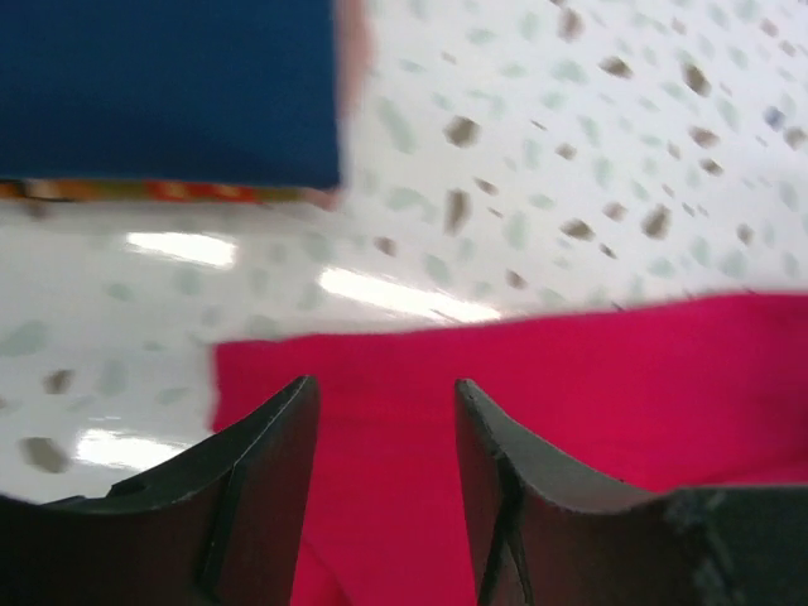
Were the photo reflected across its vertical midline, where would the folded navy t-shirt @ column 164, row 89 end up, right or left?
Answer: right
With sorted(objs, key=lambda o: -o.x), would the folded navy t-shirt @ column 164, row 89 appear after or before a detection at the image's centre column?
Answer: after
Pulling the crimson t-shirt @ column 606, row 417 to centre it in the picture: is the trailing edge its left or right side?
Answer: right
